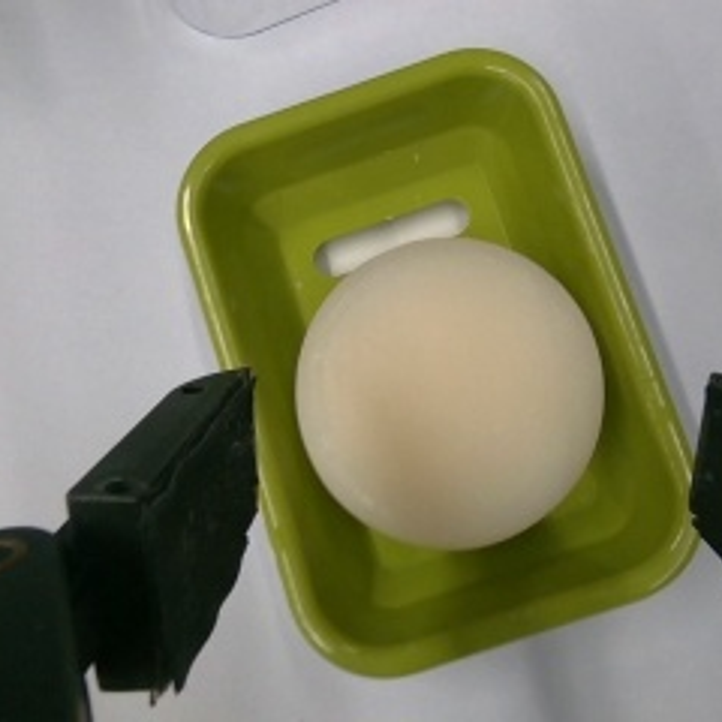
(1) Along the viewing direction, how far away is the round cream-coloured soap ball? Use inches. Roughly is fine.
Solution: Approx. 5 inches.
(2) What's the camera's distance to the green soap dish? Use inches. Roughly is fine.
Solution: Approx. 7 inches.
